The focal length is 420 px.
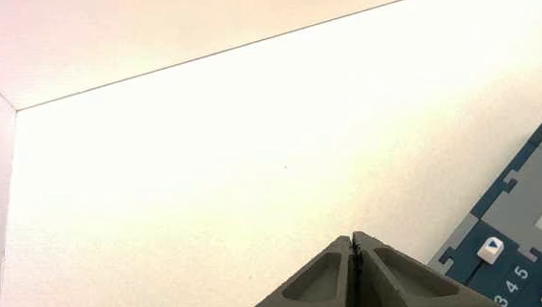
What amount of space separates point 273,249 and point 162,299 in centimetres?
12.5

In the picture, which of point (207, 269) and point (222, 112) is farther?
point (222, 112)

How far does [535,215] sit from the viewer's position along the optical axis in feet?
1.062

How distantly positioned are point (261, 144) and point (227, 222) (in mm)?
111

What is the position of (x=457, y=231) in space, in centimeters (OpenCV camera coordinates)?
(15.6, 6.6, 32.8)

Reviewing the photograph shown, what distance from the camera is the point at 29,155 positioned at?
593mm

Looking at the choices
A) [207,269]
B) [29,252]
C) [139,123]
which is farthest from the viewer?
[139,123]

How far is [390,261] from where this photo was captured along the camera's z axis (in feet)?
0.351

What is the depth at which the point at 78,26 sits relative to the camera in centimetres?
57.7

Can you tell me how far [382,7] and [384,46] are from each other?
88mm

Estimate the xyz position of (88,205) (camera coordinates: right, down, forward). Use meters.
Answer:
(-0.218, 0.063, 0.527)

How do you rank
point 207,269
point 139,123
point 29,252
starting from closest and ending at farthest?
point 207,269 → point 29,252 → point 139,123

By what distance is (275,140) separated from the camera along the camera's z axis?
20.86 inches

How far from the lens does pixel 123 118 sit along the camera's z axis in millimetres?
600

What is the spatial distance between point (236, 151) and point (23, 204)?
0.884ft

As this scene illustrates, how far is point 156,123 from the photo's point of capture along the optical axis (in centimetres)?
58.3

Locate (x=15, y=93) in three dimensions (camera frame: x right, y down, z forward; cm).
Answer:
(-35.5, -8.3, 63.7)

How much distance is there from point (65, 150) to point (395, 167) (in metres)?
0.430

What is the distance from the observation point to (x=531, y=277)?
295 millimetres

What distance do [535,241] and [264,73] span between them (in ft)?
1.348

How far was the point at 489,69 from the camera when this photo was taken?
531 mm

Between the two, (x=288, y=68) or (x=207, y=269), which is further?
(x=288, y=68)
